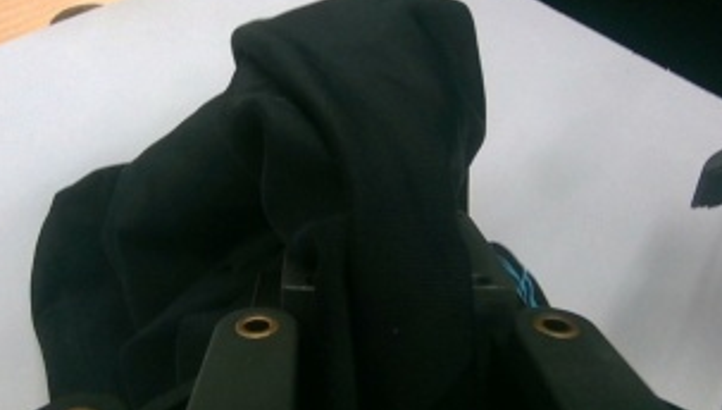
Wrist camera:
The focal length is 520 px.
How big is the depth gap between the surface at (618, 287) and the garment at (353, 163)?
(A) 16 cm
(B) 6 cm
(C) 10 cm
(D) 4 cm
A

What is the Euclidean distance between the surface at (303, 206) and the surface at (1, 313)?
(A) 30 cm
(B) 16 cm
B

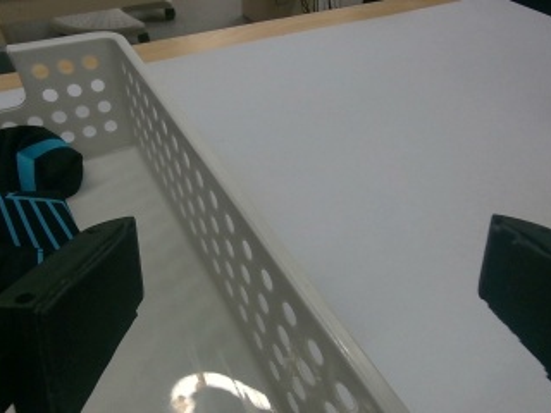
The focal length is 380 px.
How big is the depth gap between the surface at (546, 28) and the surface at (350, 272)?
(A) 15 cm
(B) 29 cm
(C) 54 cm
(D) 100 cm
B

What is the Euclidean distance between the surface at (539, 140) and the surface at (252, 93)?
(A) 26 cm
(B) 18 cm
A

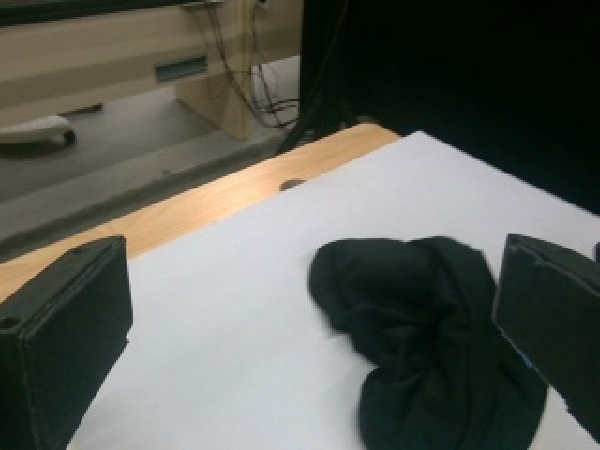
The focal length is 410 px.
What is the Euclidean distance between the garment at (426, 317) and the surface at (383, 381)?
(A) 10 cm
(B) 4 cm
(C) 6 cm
C

